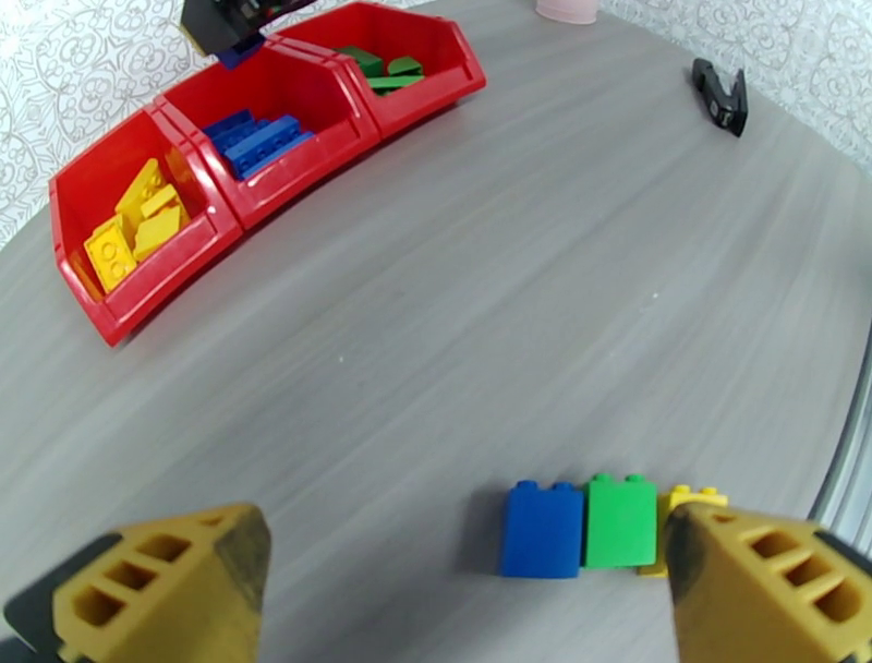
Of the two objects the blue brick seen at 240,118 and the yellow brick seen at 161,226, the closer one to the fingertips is the yellow brick.
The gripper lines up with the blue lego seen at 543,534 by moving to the right.
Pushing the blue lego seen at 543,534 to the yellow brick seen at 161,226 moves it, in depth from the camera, farther
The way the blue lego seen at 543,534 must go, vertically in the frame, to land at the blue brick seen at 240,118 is up.
